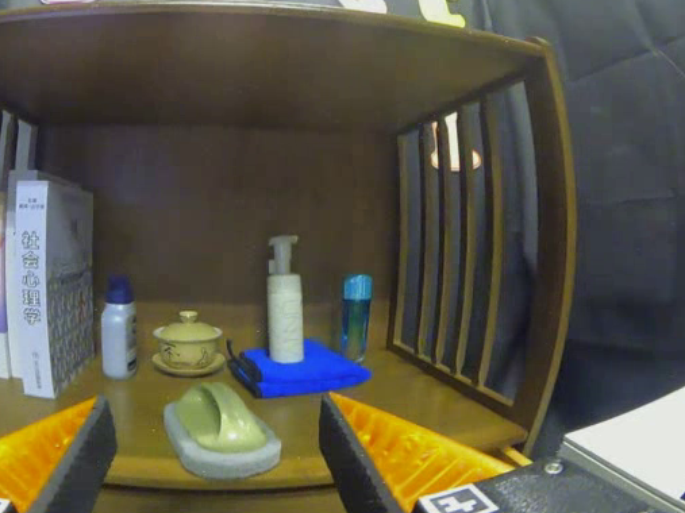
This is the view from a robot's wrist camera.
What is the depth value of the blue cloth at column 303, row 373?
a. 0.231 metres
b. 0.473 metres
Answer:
b.
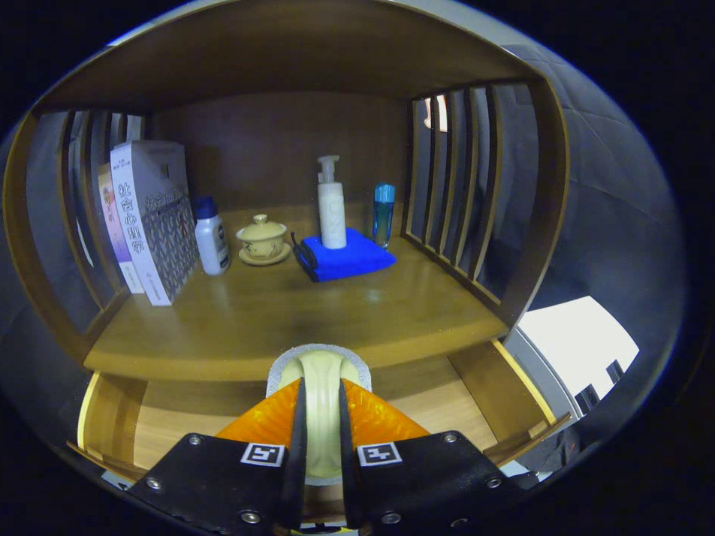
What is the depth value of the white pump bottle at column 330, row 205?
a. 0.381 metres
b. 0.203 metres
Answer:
a.
